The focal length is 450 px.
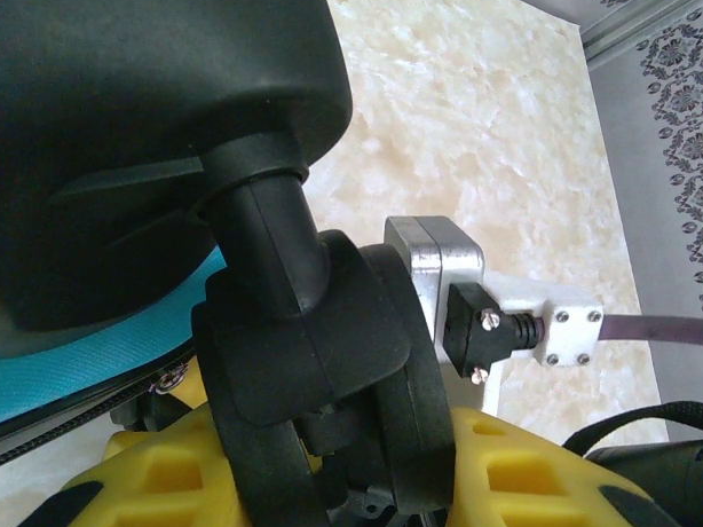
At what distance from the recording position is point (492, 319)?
0.123 metres

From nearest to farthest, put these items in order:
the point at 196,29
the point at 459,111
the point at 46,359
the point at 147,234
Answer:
1. the point at 196,29
2. the point at 147,234
3. the point at 46,359
4. the point at 459,111

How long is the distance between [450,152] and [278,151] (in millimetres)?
348

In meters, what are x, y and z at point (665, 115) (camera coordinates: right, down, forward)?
(0.383, -0.180, 0.550)

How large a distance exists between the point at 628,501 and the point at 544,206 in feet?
1.435

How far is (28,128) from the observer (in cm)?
5.3

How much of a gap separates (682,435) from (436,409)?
60.3 centimetres

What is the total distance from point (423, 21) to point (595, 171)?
27.3 cm

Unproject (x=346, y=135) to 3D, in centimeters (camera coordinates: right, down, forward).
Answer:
(-0.4, -9.5, 33.7)

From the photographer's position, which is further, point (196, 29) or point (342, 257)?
point (342, 257)

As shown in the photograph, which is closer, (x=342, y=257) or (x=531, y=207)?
(x=342, y=257)

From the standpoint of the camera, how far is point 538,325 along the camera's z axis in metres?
0.128

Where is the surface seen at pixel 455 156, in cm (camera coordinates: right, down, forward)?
(9.1, -9.4, 39.9)

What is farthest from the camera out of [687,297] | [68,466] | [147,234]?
[687,297]

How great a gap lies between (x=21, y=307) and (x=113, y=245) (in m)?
0.021

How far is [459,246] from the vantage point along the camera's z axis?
130 millimetres

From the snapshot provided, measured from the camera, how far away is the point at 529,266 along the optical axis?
0.424 meters

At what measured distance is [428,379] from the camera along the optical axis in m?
0.080

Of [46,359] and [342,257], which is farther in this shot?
[46,359]

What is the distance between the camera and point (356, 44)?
1.195 feet

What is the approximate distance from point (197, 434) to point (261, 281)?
2.9 cm

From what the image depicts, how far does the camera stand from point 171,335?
123 millimetres

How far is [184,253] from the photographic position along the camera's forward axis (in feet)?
0.318
